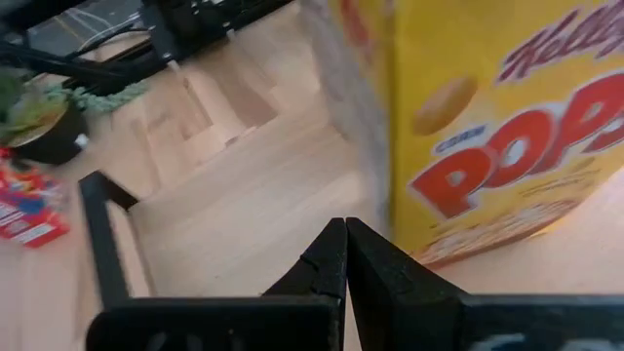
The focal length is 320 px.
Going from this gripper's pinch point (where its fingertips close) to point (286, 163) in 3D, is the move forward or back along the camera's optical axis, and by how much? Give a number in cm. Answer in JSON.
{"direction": "forward", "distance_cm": 7.2}

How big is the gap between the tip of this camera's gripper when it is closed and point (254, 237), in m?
0.066

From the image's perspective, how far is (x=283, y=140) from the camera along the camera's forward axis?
0.191m

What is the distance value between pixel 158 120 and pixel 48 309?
25.5cm

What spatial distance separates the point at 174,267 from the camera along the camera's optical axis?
0.159 m

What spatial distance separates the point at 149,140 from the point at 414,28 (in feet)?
1.418

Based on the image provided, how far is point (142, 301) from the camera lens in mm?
35

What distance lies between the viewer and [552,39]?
82mm

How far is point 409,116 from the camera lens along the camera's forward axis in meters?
0.094

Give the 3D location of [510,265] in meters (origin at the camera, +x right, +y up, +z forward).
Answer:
(0.162, -0.075, 0.261)

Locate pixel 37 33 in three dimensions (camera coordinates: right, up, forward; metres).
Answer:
(-0.624, 0.319, 0.701)

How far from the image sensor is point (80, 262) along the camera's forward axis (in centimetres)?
34.3

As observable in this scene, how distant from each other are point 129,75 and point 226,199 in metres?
0.436

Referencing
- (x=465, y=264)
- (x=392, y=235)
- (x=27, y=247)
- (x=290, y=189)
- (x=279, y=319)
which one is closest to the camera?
(x=279, y=319)

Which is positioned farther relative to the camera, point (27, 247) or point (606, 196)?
point (27, 247)

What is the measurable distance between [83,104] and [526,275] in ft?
1.921

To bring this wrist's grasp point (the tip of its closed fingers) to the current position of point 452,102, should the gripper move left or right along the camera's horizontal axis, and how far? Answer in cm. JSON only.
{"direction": "right", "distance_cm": 2.9}

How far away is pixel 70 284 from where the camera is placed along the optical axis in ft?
1.085

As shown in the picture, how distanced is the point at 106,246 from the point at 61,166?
15.94 inches

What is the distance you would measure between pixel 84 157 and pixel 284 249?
1.383ft

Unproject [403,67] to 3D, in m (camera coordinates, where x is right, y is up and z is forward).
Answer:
(0.023, 0.028, 0.082)

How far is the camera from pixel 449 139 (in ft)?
0.334

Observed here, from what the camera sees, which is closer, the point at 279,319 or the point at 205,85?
the point at 279,319

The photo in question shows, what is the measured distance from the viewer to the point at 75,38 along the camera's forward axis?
0.653 m

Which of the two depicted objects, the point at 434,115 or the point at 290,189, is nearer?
the point at 434,115

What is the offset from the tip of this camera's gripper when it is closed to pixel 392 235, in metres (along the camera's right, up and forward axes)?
(0.024, -0.008, 0.033)

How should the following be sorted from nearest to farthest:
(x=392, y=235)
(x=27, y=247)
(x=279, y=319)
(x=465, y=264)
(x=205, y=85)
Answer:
1. (x=279, y=319)
2. (x=392, y=235)
3. (x=465, y=264)
4. (x=27, y=247)
5. (x=205, y=85)
